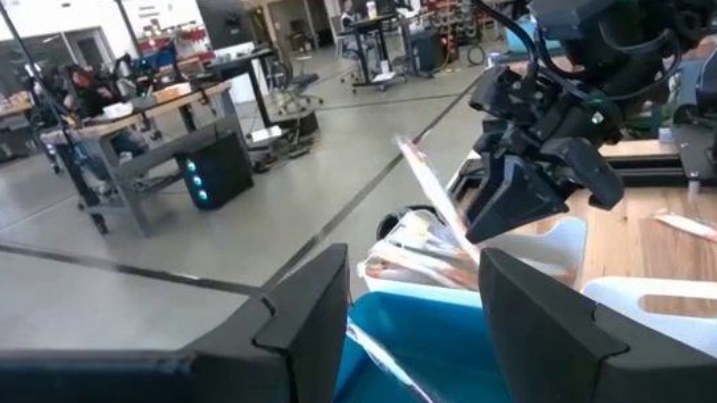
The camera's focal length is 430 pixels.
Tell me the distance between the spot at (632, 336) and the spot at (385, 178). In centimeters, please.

316.2 centimeters.

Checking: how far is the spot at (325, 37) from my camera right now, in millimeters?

6299 millimeters.

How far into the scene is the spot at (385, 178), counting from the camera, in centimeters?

321.3 centimeters.

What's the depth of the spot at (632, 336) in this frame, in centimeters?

6.0 centimeters.

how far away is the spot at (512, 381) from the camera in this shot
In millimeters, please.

85 millimeters.

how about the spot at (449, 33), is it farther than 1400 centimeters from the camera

No.

